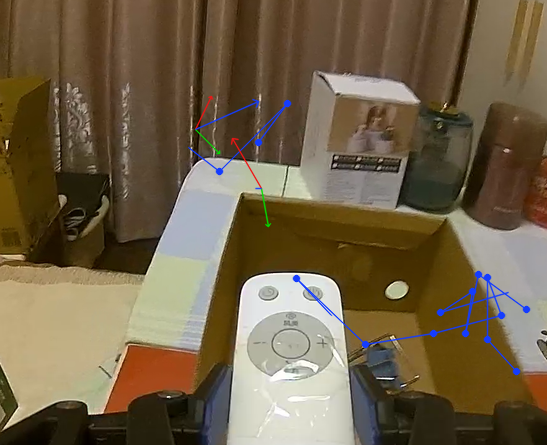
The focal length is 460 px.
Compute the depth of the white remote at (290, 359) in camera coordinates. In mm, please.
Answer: 154 millimetres.
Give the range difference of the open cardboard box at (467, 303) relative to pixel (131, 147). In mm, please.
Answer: Looks like -1317 millimetres.
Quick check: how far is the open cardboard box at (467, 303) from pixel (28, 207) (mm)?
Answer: It's about 1052 millimetres.
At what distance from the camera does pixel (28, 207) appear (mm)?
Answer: 1060 millimetres from the camera.
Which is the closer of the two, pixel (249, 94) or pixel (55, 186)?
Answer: That's pixel (55, 186).
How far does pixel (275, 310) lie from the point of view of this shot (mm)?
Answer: 174 millimetres from the camera.
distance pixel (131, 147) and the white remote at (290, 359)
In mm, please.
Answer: roughly 1668 millimetres
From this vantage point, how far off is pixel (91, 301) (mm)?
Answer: That's 879 millimetres.
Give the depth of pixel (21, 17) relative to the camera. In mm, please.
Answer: I'd estimate 1403 millimetres.
